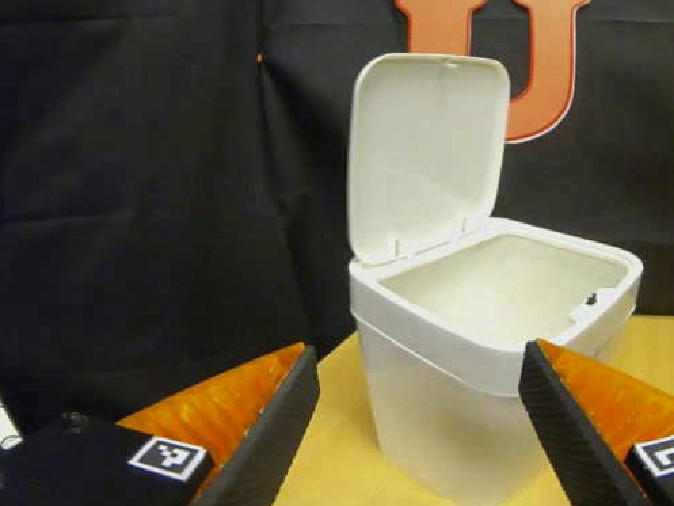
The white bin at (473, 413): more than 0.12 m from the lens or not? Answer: yes
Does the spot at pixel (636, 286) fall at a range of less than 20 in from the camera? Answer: yes
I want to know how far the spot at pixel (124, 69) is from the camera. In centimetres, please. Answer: approximately 58.6 cm
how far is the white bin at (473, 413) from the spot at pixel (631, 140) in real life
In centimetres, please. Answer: approximately 48.3 cm
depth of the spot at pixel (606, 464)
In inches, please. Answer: approximately 2.8 in
